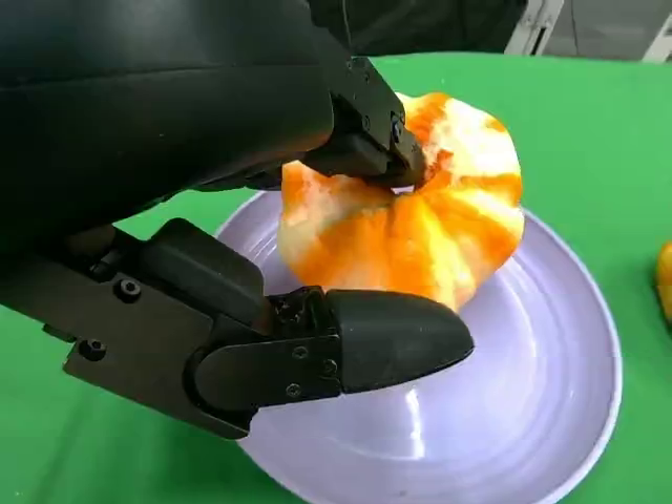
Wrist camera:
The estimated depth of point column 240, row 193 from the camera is 273mm.
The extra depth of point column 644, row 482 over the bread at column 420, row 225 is 30mm.
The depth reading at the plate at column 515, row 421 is 178mm.
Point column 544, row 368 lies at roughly 196mm from the camera.
